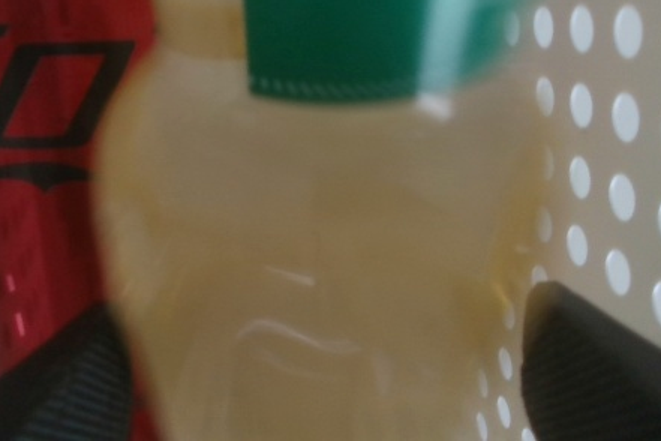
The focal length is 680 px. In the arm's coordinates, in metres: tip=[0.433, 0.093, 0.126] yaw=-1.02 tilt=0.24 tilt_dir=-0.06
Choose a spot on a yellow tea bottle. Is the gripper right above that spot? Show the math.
Yellow tea bottle: pixel (311, 201)
Where the gripper would land: (298, 257)
Error right in the image ≈ 0.005 m
Error up in the image ≈ 0.013 m
Image right, in the arm's axes = (cos(yaw), sin(yaw)) = (cos(-1.02), sin(-1.02)) = (0.523, -0.852)
Image up, in the arm's axes = (-sin(yaw), cos(yaw)) = (0.852, 0.523)
Move = error right * image right + error up * image up = 0.005 * (0.523, -0.852) + 0.013 * (0.852, 0.523) = (0.014, 0.003) m
New position = tip + move = (0.433, 0.093) + (0.014, 0.003) = (0.447, 0.096) m
Length of the move = sqrt(0.014^2 + 0.003^2) = 0.014 m
Lined up (within 0.02 m)? 0.014 < 0.02, so yes
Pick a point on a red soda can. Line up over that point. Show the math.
Red soda can: pixel (9, 96)
Where the gripper would land: (298, 257)
Error right in the image ≈ -0.059 m
Error up in the image ≈ 0.045 m
Image right, in the arm's axes = (cos(yaw), sin(yaw)) = (cos(-1.02), sin(-1.02)) = (0.523, -0.852)
Image up, in the arm's axes = (-sin(yaw), cos(yaw)) = (0.852, 0.523)
Move = error right * image right + error up * image up = -0.059 * (0.523, -0.852) + 0.045 * (0.852, 0.523) = (0.007, 0.074) m
New position = tip + move = (0.433, 0.093) + (0.007, 0.074) = (0.440, 0.167) m
Length of the move = sqrt(0.007^2 + 0.074^2) = 0.074 m
Lined up before the move (within 0.02 m)? 0.074 >= 0.02, so no
